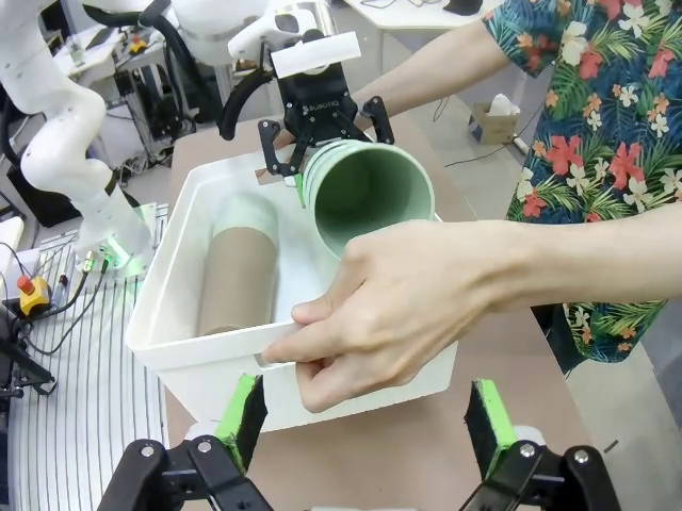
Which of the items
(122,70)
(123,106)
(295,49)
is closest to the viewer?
(295,49)

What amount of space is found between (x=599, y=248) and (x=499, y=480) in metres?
0.178

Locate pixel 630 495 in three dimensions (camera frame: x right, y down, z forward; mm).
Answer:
(1199, 931, 1068)

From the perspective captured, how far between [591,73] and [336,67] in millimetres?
335

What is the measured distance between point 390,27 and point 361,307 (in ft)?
5.209

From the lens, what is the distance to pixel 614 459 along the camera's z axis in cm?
117.3

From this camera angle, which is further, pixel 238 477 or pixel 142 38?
pixel 142 38

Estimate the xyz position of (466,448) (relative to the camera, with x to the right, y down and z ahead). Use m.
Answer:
(0.171, 0.244, 0.471)

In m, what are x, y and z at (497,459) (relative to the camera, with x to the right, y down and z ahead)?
(0.042, 0.051, 0.090)

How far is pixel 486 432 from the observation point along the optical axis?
10.2 centimetres

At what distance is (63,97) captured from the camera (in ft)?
1.725

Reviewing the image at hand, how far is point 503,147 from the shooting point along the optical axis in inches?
90.56

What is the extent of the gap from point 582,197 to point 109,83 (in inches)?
98.34

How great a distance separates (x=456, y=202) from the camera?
738 millimetres

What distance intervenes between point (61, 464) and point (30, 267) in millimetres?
593

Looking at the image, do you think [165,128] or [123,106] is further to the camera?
[165,128]

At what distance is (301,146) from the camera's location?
1.264 ft

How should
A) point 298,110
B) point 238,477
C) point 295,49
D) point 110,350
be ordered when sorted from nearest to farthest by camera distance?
point 238,477
point 295,49
point 298,110
point 110,350

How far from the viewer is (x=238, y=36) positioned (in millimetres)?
329

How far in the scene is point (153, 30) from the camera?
1.827m

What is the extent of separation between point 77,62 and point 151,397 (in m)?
2.077

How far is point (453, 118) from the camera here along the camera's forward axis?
98.23 inches

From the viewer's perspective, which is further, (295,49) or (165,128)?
(165,128)
